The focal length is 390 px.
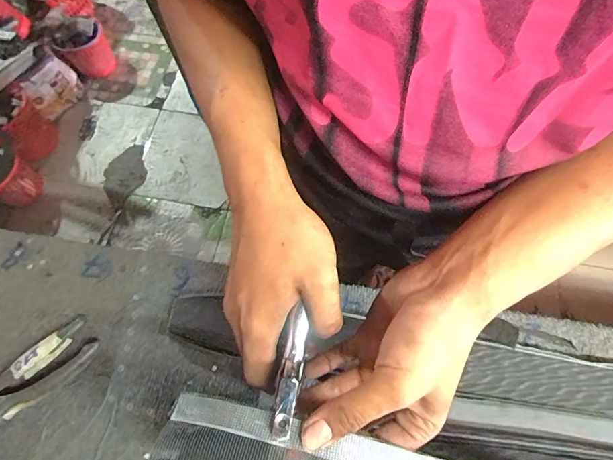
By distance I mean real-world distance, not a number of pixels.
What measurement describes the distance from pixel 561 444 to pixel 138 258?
47.3 cm

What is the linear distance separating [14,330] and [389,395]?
0.436 meters

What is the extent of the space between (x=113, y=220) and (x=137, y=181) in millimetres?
172

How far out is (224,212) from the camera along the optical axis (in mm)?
1478

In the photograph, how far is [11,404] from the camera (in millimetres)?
418

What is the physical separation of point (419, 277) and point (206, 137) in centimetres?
149.7

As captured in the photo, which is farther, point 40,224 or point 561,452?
point 40,224

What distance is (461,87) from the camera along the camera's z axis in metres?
0.223

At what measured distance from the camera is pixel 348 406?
250 mm

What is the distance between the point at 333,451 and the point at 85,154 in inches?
64.89

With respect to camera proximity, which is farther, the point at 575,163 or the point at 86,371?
the point at 86,371

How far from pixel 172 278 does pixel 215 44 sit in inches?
10.86

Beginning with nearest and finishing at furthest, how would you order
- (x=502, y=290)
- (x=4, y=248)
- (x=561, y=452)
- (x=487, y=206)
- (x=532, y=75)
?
(x=532, y=75) → (x=502, y=290) → (x=487, y=206) → (x=561, y=452) → (x=4, y=248)

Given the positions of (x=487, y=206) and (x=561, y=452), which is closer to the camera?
(x=487, y=206)

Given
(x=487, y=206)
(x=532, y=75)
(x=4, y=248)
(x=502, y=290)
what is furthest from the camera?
(x=4, y=248)

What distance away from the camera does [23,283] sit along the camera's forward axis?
483mm

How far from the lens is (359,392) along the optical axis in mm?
250

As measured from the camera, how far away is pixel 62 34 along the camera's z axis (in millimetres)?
1546

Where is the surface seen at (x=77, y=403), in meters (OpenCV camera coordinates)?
(-0.235, 0.175, 0.436)

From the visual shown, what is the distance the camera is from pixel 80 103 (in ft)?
5.573

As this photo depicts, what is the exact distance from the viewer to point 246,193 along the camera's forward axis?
28.6 cm

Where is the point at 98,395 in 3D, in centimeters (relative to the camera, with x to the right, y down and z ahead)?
(-21.4, 16.8, 43.7)

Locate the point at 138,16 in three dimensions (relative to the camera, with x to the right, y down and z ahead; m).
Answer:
(-0.791, -1.017, 1.806)
